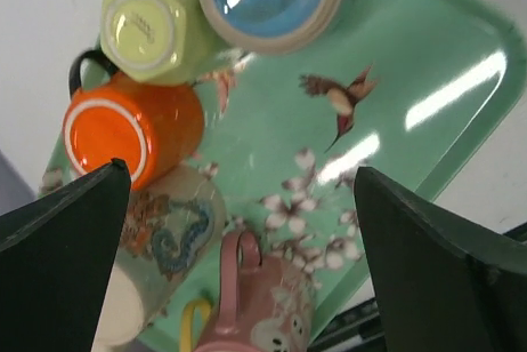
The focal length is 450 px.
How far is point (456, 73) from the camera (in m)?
0.327
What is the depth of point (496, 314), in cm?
6.1
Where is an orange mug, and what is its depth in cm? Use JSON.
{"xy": [121, 135], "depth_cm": 32.1}
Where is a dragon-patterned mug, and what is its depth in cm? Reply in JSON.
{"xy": [167, 222], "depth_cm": 34.1}
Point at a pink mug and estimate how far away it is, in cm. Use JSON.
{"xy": [257, 325], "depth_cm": 32.7}
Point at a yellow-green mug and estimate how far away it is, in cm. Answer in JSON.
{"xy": [148, 32], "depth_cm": 26.5}
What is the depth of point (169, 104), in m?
0.346
